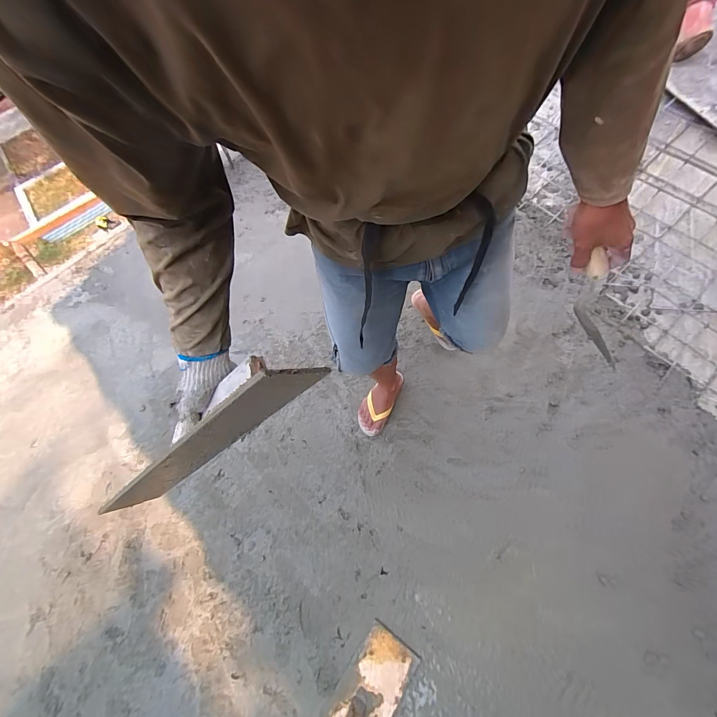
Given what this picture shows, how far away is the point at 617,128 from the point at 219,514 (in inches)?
53.30

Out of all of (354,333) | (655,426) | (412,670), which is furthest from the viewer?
(655,426)

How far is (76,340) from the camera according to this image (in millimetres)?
1567

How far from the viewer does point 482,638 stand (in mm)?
985

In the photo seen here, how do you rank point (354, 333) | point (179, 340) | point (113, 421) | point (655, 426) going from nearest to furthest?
point (179, 340)
point (354, 333)
point (655, 426)
point (113, 421)

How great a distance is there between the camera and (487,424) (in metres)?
1.23

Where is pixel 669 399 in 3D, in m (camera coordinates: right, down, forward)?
(1.174, 0.156, 1.302)

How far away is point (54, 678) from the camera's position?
1.05 meters

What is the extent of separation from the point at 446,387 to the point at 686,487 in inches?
32.07

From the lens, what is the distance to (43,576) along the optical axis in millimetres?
1146

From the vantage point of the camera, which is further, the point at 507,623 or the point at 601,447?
the point at 601,447

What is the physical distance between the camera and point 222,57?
0.17m

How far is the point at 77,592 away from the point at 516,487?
1.48m

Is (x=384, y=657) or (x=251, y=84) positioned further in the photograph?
(x=384, y=657)

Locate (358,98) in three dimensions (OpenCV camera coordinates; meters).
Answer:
(0.000, -0.155, 0.205)

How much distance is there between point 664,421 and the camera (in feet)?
4.01

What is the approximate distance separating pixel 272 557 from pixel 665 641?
1.14m

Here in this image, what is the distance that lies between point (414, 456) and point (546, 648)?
62.8 cm

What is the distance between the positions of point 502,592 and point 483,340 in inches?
31.25

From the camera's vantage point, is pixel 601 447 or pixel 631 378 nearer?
pixel 601 447

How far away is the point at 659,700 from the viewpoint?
913 millimetres

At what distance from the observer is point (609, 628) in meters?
0.98

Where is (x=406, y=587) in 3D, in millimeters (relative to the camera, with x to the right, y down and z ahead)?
(148, 696, 1051)
